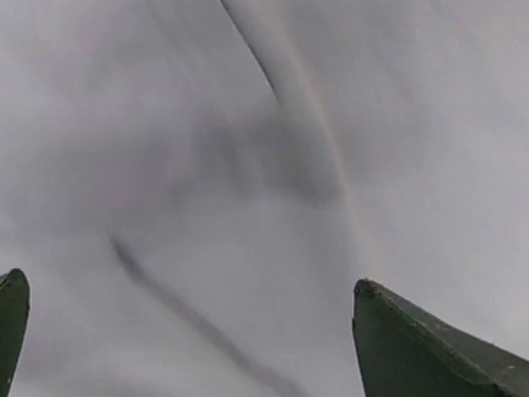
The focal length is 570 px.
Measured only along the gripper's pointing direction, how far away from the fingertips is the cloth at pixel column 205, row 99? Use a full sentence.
The fingertips would come level with the cloth at pixel column 205, row 99 after a forward move of 8.6 centimeters.
